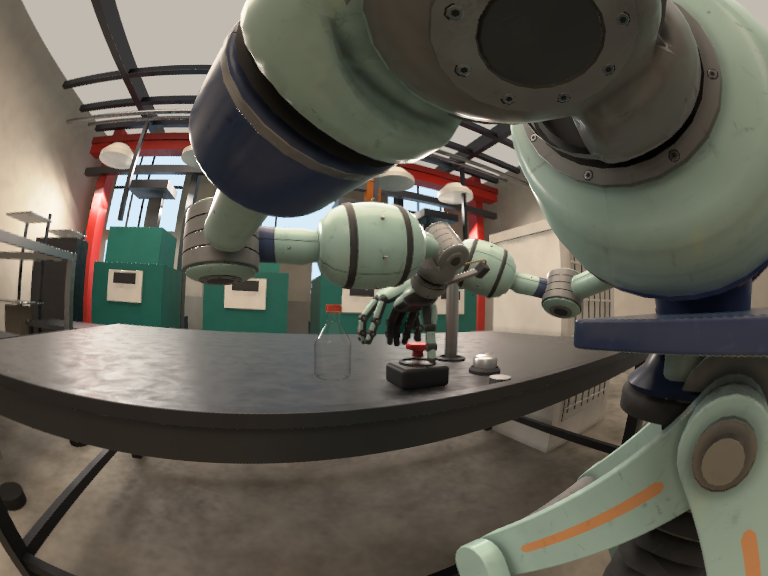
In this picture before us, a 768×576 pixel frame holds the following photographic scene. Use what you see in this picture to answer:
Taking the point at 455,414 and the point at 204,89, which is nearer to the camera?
the point at 204,89

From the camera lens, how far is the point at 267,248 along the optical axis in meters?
0.321

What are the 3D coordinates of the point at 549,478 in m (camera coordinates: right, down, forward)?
(0.992, 1.142, 1.275)

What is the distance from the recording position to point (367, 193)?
15.770ft

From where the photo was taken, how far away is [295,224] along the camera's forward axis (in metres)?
5.145

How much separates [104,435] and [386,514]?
1.315m

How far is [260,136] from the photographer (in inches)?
3.46

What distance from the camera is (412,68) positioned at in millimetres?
64

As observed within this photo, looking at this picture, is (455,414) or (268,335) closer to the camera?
(455,414)

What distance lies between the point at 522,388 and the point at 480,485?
4.106ft

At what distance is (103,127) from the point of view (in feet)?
9.358

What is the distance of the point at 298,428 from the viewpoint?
0.363 meters

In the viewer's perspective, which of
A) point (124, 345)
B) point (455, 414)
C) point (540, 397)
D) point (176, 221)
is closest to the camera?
point (455, 414)

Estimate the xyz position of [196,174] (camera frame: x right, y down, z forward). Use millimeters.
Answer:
(-3049, -1846, 3781)

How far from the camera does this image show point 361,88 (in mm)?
72

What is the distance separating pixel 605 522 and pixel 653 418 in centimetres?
7.4

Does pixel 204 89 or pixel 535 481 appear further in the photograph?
pixel 535 481

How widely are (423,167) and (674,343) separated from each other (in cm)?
568.1

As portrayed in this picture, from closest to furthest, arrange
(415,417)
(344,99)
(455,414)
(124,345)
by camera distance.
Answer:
(344,99), (415,417), (455,414), (124,345)

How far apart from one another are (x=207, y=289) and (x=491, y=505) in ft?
12.296

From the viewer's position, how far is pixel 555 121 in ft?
0.404

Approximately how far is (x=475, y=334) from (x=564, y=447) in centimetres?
114.0

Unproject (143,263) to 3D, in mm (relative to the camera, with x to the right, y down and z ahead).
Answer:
(-3131, -319, 2856)
